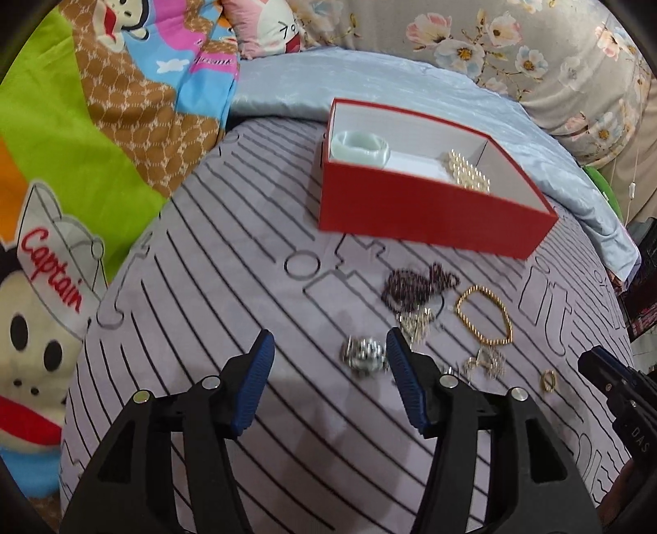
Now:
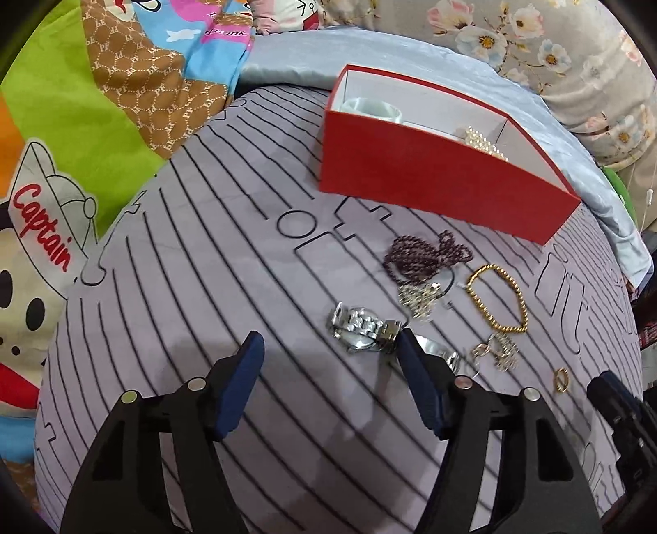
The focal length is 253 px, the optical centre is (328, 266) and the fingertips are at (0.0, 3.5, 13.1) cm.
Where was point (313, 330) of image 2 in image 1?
[328, 361]
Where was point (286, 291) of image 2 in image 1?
[300, 328]
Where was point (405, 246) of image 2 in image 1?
[400, 279]
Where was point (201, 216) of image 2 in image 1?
[213, 261]
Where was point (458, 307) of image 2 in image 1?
[449, 328]
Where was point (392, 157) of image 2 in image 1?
[383, 198]
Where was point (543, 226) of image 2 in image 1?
[524, 243]
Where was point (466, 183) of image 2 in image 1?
[451, 215]
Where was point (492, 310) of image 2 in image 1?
[479, 327]
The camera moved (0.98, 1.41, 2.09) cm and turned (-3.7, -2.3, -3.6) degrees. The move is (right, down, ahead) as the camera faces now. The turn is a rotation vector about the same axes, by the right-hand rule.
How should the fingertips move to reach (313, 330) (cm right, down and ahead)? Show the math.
Same point in image 1: (328, 361)
Lens distortion: small
Corrected for the turn = (328, 361) rotated by (3.7, 2.3, 3.6) degrees = (333, 343)
Parallax in x = 333 − 313 = 20 px
Pixels from centre = 333 − 328 = 5 px
Depth = (focal length × move right − pixels from centre × move ahead) ÷ parallax = (253 × 0.98 − 5 × 2.09) ÷ 20 = (247.94 − 10.45) ÷ 20 = 237.49 ÷ 20 = 11.9 cm
Right of the camera = (x − centre x) × depth ÷ focal length = (313 − 328) × 11.9 ÷ 253 = -0.7 cm
Down from the camera = (y − centre y) × depth ÷ focal length = (330 − 266) × 11.9 ÷ 253 = 3.0 cm
Offset = (right, down, depth) − fingertips = (-0.7, 3.0, 11.9) − (0.0, 3.5, 13.1) = (-0.7, -0.5, -1.2) cm
Is that point where the fingertips would close? yes
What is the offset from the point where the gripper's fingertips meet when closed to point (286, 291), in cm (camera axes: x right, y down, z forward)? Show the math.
Same point in image 1: (300, 328)
Lens distortion: small
Corrected for the turn = (300, 328) rotated by (3.7, 2.3, 3.6) degrees = (307, 309)
Parallax in x = 307 − 286 = 21 px
Pixels from centre = 307 − 328 = -21 px
Depth = (focal length × move right − pixels from centre × move ahead) ÷ parallax = (253 × 0.98 − (-21) × 2.09) ÷ 21 = (247.94 − (-43.89)) ÷ 21 = 291.83 ÷ 21 = 13.9 cm
Right of the camera = (x − centre x) × depth ÷ focal length = (286 − 328) × 13.9 ÷ 253 = -2.3 cm
Down from the camera = (y − centre y) × depth ÷ focal length = (291 − 266) × 13.9 ÷ 253 = 1.4 cm
Offset = (right, down, depth) − fingertips = (-2.3, 1.4, 13.9) − (0.0, 3.5, 13.1) = (-2.3, -2.1, 0.8) cm
Is that point where the fingertips would close? maybe
